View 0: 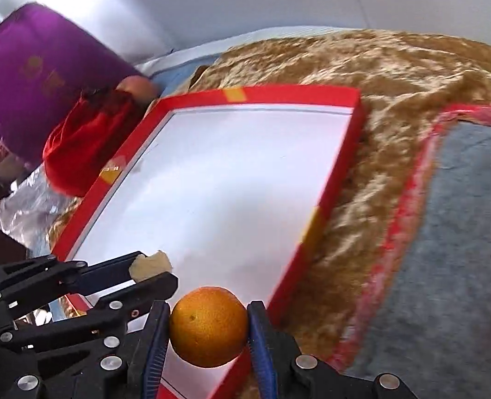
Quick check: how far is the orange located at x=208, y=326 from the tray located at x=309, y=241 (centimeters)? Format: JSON {"estimate_cm": 8.7}
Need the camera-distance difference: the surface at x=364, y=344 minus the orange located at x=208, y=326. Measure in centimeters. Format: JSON {"estimate_cm": 3.1}
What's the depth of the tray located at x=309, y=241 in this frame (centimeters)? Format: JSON {"estimate_cm": 16.3}
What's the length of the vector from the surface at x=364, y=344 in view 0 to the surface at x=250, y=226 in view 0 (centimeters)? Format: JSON {"estimate_cm": 11.6}
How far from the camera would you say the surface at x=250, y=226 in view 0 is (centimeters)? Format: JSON {"estimate_cm": 20.9}
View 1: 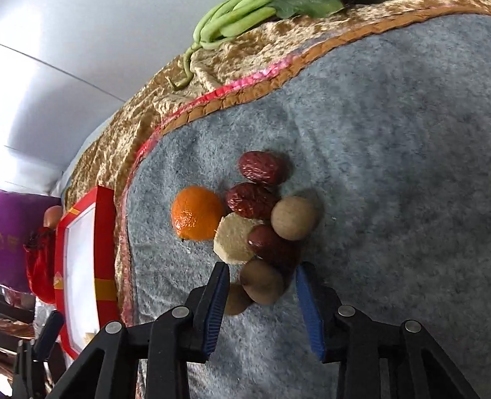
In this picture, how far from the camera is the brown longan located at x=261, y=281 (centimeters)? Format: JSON {"estimate_cm": 11.4}
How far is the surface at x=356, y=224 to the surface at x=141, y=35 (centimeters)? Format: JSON {"estimate_cm": 31.3}
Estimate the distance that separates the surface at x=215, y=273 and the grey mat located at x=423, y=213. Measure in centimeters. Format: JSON {"estimate_cm": 10.4}
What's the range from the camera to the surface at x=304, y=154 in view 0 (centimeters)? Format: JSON {"estimate_cm": 22.6}
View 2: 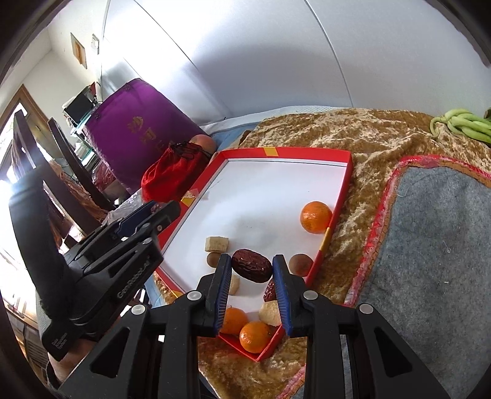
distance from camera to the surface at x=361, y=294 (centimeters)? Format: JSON {"estimate_cm": 13.9}
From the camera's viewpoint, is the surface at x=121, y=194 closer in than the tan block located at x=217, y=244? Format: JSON {"estimate": false}
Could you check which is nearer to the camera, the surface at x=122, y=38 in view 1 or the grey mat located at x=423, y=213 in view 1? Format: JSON {"estimate": "grey mat located at x=423, y=213 in view 1"}
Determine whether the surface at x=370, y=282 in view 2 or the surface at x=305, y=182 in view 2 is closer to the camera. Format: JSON {"estimate": "surface at x=370, y=282 in view 2"}
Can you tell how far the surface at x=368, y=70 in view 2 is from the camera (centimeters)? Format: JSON {"estimate_cm": 20.8}
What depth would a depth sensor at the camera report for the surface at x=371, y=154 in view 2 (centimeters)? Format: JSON {"estimate_cm": 21.1}
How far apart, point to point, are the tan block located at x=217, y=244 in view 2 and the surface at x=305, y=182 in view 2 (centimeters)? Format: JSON {"estimate_cm": 14.6}
